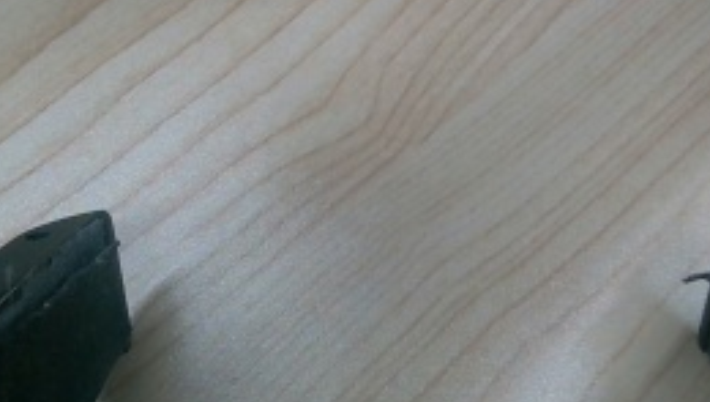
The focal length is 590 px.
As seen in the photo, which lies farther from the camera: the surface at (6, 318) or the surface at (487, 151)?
The surface at (487, 151)
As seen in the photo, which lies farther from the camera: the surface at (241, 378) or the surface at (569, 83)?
The surface at (569, 83)
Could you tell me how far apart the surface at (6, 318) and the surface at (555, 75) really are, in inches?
4.1 in
